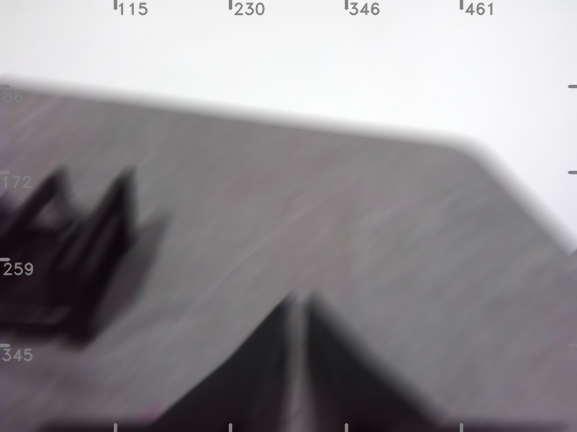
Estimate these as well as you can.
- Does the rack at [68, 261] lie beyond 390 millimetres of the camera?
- no
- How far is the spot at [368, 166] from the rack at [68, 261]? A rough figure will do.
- about 449 millimetres
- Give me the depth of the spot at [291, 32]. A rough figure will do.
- about 637 millimetres
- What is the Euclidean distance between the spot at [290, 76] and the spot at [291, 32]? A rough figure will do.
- about 69 millimetres
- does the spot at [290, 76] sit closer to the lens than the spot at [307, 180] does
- no
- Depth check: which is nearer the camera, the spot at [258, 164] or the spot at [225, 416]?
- the spot at [225, 416]
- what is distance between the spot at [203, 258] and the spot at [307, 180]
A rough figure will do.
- about 208 millimetres
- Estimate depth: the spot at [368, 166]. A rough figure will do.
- about 610 millimetres
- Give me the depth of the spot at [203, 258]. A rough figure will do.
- about 384 millimetres
